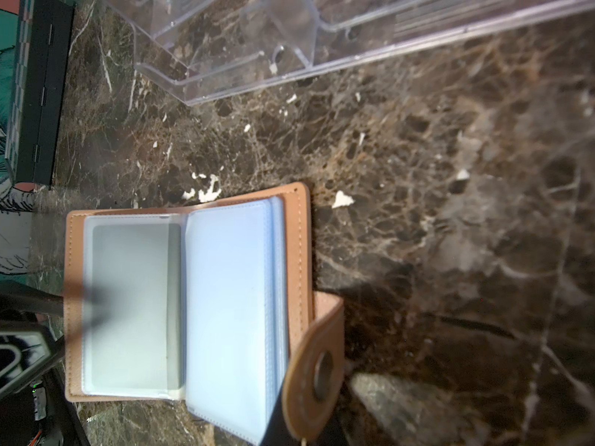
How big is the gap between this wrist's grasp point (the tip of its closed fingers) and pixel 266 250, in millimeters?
46

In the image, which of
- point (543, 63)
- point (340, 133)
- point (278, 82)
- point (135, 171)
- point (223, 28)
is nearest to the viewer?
point (543, 63)

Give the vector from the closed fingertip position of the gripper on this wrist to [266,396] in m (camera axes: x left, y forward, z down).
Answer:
(0.015, 0.004, 0.011)

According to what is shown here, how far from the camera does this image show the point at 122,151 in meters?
0.23

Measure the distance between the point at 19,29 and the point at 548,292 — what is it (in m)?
0.63

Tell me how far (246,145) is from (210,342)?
9.1 cm

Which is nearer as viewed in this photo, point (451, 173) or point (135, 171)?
point (451, 173)

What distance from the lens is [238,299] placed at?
0.11 metres

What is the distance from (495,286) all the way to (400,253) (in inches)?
1.01

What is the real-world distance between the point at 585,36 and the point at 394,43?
0.153ft

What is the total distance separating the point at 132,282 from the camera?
0.13 meters

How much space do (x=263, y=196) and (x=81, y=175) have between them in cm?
30.1

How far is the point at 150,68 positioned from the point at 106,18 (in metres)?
0.14

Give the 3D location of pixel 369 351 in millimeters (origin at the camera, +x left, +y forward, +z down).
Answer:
(-25, 84, 41)

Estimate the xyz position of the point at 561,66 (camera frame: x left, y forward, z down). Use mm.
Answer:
(-65, 61, -36)

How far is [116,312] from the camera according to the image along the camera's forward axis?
133mm

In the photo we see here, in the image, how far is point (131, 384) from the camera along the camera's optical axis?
0.13 m

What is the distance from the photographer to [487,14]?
0.07m

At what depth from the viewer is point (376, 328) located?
8.3 centimetres

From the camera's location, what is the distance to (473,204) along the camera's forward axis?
70 mm

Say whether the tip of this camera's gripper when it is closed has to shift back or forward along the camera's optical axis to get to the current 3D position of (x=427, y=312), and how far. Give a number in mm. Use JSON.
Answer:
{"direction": "back", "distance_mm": 19}

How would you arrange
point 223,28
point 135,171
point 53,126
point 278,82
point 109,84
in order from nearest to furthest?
point 278,82 < point 223,28 < point 135,171 < point 109,84 < point 53,126

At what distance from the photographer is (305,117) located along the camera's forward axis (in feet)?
0.35

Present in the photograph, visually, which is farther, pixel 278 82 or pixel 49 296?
pixel 49 296

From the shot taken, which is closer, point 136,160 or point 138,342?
point 138,342

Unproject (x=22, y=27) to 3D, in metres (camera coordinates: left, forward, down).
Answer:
(0.381, 0.360, -0.253)

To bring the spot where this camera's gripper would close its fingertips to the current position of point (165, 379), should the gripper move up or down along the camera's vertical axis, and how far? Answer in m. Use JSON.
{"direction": "down", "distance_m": 0.022}
